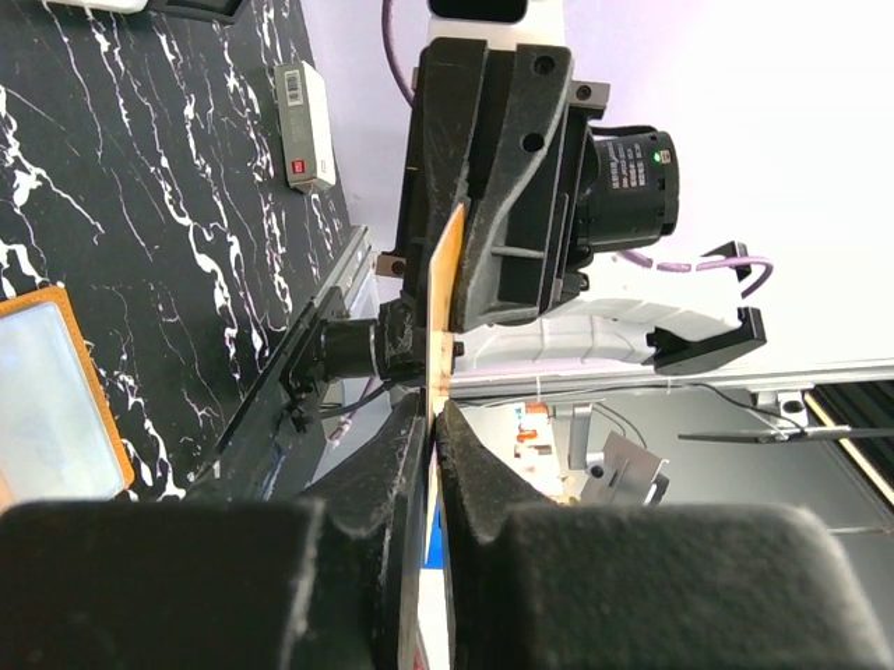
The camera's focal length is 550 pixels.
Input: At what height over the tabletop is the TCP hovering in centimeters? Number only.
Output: 17.9
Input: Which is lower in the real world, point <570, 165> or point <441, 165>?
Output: point <441, 165>
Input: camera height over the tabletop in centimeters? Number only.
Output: 20.2
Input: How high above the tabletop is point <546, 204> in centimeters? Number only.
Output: 22.1
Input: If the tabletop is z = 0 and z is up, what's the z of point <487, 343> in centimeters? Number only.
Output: 18.1
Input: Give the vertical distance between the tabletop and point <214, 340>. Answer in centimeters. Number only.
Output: 0.0
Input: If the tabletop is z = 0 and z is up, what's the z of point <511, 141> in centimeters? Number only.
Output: 20.9
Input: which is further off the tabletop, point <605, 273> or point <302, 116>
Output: point <605, 273>
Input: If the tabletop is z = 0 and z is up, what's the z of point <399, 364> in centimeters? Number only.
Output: 9.6
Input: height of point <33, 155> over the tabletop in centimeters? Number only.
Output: 0.0
